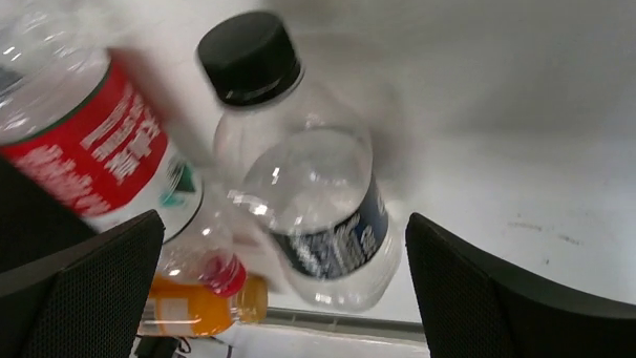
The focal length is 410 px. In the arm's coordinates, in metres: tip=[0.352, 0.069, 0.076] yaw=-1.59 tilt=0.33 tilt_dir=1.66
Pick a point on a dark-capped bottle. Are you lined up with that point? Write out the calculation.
Dark-capped bottle: at (300, 177)
Where the gripper would land: (287, 209)
Offset right in the image ≈ 0.003 m
Offset up in the image ≈ 0.011 m
Image right, in the arm's axes = (cos(yaw), sin(yaw)) = (cos(-1.59), sin(-1.59)) = (-0.019, -1.000)
Image up, in the arm's axes = (-sin(yaw), cos(yaw)) = (1.000, -0.019)
Move = offset right × image right + offset up × image up = 0.003 × (-0.019, -1.000) + 0.011 × (1.000, -0.019) = (0.011, -0.003) m
Target = tip + move = (0.352, 0.069) + (0.011, -0.003) = (0.363, 0.066) m
Distance to move = √(0.011² + (-0.003)²) = 0.011 m
Lined up (within 0.02 m)? 0.011 < 0.02, so yes
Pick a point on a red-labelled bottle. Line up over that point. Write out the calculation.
Red-labelled bottle: at (90, 146)
Where the gripper would land: (287, 209)
Offset right in the image ≈ -0.094 m
Offset up in the image ≈ -0.007 m (as if seen from straight overhead; perspective puts the point's pixel above the landing spot)
Image right, in the arm's axes = (cos(yaw), sin(yaw)) = (cos(-1.59), sin(-1.59)) = (-0.019, -1.000)
Image up, in the arm's axes = (-sin(yaw), cos(yaw)) = (1.000, -0.019)
Move = offset right × image right + offset up × image up = -0.094 × (-0.019, -1.000) + (-0.007) × (1.000, -0.019) = (-0.005, 0.094) m
Target = tip + move = (0.352, 0.069) + (-0.005, 0.094) = (0.347, 0.163) m
Distance to move = √((-0.005)² + 0.094²) = 0.094 m
Lined up already (within 0.02 m)? 0.094 ≥ 0.02, so no
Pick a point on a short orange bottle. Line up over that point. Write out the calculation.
Short orange bottle: at (190, 303)
Where the gripper would land: (287, 209)
Offset right in the image ≈ -0.102 m
Offset up in the image ≈ -0.234 m
Image right, in the arm's axes = (cos(yaw), sin(yaw)) = (cos(-1.59), sin(-1.59)) = (-0.019, -1.000)
Image up, in the arm's axes = (-sin(yaw), cos(yaw)) = (1.000, -0.019)
Move = offset right × image right + offset up × image up = -0.102 × (-0.019, -1.000) + (-0.234) × (1.000, -0.019) = (-0.232, 0.106) m
Target = tip + move = (0.352, 0.069) + (-0.232, 0.106) = (0.120, 0.175) m
Distance to move = √((-0.232)² + 0.106²) = 0.255 m
Lined up already (within 0.02 m)? 0.255 ≥ 0.02, so no
